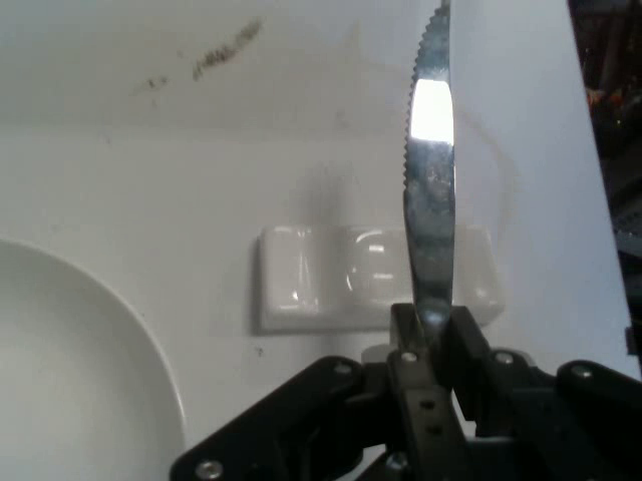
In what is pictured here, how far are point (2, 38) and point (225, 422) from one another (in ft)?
0.658

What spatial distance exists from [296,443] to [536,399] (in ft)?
0.151

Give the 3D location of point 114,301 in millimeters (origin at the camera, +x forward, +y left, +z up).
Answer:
(220, 75, -22)

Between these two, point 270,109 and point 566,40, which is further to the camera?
point 566,40

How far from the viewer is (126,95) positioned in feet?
0.917

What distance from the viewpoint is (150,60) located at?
287mm

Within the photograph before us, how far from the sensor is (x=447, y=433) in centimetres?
10.3

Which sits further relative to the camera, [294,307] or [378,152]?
[378,152]

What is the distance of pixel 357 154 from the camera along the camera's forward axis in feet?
0.936

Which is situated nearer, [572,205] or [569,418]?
[569,418]

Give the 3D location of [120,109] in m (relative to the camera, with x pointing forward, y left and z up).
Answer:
(0.277, 0.091, 0.059)

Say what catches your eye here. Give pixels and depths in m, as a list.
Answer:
- white plate [70,371]: 0.228 m
- steel knife [430,161]: 0.173 m

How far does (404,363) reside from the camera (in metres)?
0.135

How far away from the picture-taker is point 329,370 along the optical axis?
0.136m

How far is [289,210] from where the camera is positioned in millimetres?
271

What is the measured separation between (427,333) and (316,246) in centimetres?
8.9

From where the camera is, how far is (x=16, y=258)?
0.223m

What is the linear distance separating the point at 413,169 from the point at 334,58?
0.481 feet
